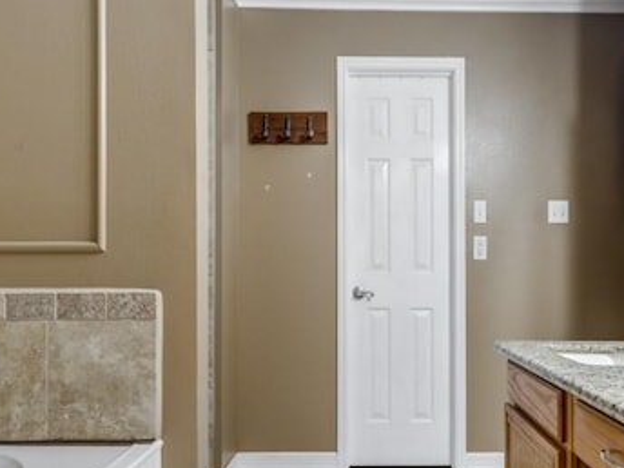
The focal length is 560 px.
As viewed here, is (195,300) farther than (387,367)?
No

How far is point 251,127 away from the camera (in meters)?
2.85

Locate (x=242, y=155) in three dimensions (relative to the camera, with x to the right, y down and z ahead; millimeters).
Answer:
(-330, -386, 2866)

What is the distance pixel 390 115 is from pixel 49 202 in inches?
68.6

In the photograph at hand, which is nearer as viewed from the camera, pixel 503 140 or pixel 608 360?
pixel 608 360

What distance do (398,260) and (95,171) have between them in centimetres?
161

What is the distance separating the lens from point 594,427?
1145 millimetres

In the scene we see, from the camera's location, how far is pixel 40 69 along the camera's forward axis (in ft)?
5.58

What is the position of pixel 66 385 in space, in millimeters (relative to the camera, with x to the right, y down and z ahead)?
(-661, 416, 1612)

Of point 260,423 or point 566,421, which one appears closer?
point 566,421

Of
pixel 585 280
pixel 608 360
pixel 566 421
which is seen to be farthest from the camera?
pixel 585 280

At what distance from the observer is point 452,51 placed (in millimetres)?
2821

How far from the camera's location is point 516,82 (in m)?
2.78

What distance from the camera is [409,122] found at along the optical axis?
289 cm

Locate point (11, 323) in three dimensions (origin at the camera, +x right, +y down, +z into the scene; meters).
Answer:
(-0.81, 0.25, 1.65)

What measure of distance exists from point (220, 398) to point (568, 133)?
211 centimetres

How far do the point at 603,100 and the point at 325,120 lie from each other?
1.41 meters

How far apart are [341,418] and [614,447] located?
1.84 meters

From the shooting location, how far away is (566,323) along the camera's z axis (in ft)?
8.78

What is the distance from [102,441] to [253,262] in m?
1.34

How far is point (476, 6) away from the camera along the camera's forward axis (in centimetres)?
281

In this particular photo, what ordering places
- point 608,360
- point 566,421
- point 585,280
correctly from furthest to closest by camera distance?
point 585,280, point 608,360, point 566,421

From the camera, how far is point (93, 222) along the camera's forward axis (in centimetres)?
167
